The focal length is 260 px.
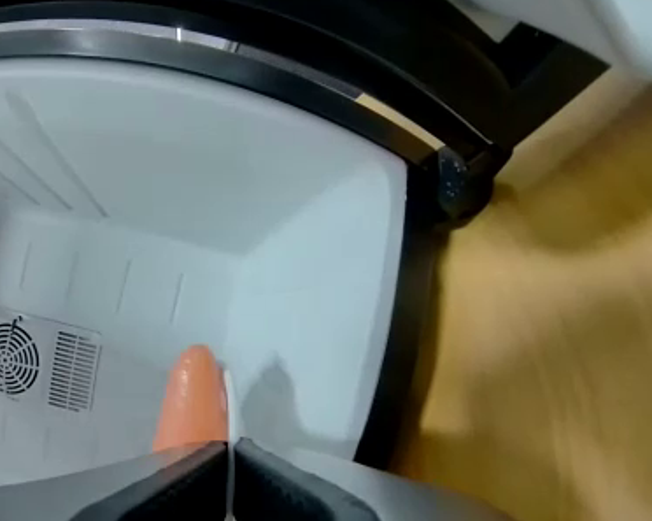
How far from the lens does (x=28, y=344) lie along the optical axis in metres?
0.154

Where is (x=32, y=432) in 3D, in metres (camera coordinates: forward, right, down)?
(0.131, -0.312, 0.185)

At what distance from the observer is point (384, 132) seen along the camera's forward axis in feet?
0.373

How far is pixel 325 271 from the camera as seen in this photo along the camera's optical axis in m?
0.141

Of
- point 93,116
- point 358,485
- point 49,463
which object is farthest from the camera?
point 49,463

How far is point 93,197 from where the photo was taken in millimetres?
167

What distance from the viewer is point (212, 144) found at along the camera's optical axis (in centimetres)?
11.8

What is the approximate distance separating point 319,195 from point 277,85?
6.8 cm

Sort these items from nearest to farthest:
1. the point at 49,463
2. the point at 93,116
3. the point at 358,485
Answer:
the point at 358,485, the point at 93,116, the point at 49,463

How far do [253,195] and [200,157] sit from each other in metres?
0.044

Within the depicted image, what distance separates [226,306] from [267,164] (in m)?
0.194

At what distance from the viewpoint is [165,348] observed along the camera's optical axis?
23.7 cm

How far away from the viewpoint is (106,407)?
18.8 cm

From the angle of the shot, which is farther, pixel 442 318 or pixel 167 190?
pixel 167 190

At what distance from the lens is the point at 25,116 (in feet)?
0.238

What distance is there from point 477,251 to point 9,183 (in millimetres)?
343

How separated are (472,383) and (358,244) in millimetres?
80

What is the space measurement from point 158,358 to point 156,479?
23.0 cm

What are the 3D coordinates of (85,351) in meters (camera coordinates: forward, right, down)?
(0.190, -0.249, 0.090)

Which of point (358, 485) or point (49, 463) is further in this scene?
point (49, 463)

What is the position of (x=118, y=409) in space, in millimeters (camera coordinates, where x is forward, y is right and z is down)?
(195, -216, 160)

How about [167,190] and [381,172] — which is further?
[167,190]

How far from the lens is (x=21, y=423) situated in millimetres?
127
